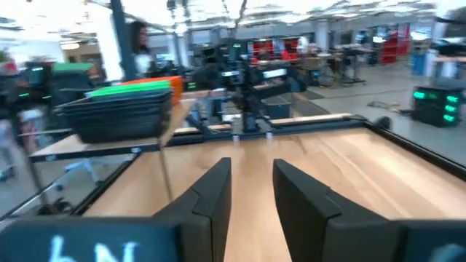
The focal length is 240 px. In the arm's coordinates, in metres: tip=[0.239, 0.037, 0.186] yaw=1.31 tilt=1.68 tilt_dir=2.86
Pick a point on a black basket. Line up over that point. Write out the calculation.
Black basket: at (115, 120)
Spot straight below the gripper: below the image
Gap right in the image ~ -0.183 m
Gap up in the image ~ 0.234 m
Image right, in the arm's axes = (cos(yaw), sin(yaw)) = (cos(1.31), sin(1.31)) = (0.258, 0.966)
Image up, in the arm's axes = (-sin(yaw), cos(yaw)) = (-0.966, 0.258)
Move = gap right * image right + gap up * image up = -0.183 * (0.258, 0.966) + 0.234 * (-0.966, 0.258) = (-0.273, -0.116) m
New position = tip + move = (0.239, 0.037) + (-0.273, -0.116) = (-0.034, -0.079) m
Length of the move = sqrt((-0.273)**2 + (-0.116)**2) = 0.297 m
Lined up to begin with (within 0.02 m)? 0.297 >= 0.02, so no
